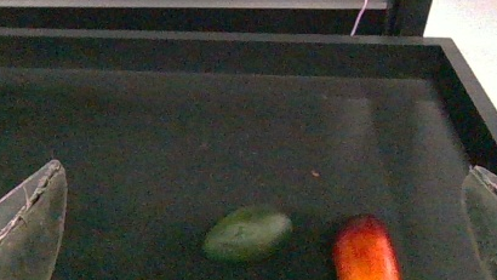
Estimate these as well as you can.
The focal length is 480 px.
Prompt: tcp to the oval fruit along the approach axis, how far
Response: 22.8cm

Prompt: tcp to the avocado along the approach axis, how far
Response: 27.9cm

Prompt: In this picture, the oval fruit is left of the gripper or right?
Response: right

